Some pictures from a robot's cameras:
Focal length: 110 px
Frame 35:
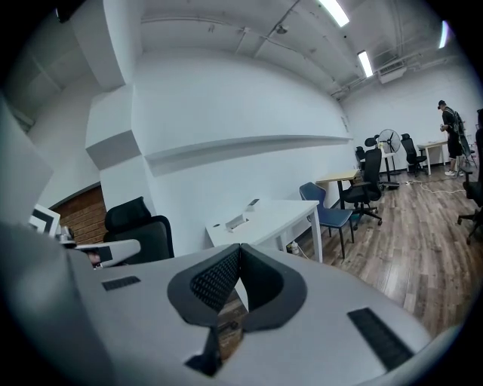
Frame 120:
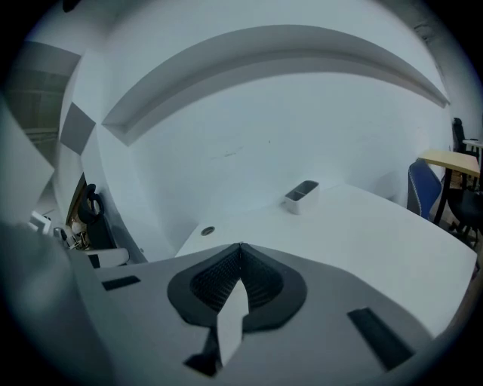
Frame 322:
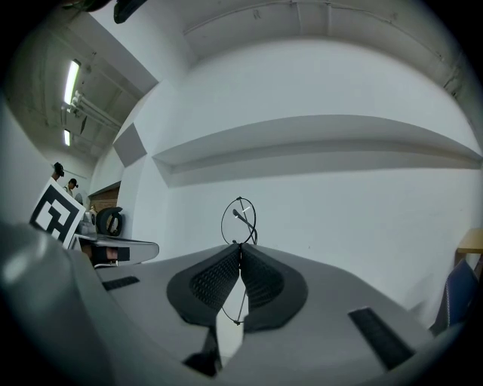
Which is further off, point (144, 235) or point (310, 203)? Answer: point (144, 235)
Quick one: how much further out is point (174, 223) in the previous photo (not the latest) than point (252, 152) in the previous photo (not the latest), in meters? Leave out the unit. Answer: 0.139
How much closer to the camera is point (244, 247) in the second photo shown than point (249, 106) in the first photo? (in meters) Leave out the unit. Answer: 0.905
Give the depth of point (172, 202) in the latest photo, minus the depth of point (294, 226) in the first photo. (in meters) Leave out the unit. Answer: -0.774
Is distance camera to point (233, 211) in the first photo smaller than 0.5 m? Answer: No
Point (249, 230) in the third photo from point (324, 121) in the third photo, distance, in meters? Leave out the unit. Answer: 0.446
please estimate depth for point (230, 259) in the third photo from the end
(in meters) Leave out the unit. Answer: 0.085
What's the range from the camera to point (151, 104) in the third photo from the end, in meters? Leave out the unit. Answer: 0.632
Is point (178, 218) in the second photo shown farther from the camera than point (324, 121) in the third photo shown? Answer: Yes
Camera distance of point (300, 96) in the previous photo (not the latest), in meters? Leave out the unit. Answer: 0.336
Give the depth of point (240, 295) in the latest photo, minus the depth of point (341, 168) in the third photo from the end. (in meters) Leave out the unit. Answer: -1.684
